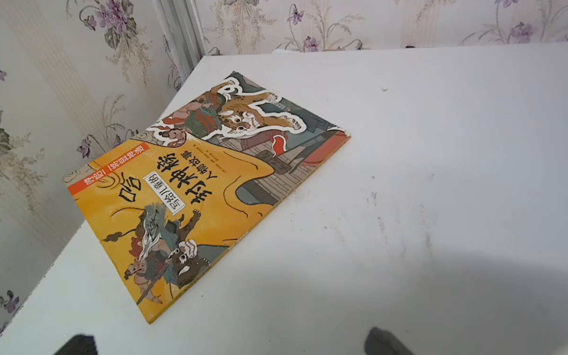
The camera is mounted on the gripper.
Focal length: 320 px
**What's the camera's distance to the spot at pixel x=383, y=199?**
0.269 meters.

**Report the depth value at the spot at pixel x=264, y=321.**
0.215 meters.

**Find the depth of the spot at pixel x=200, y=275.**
0.236 meters.

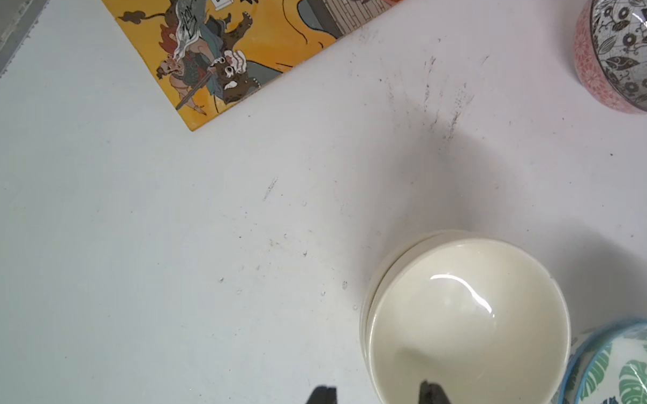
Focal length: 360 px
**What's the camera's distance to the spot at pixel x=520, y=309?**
0.200 meters.

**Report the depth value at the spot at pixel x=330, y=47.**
0.285 meters.

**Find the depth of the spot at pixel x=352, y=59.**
0.285 meters.

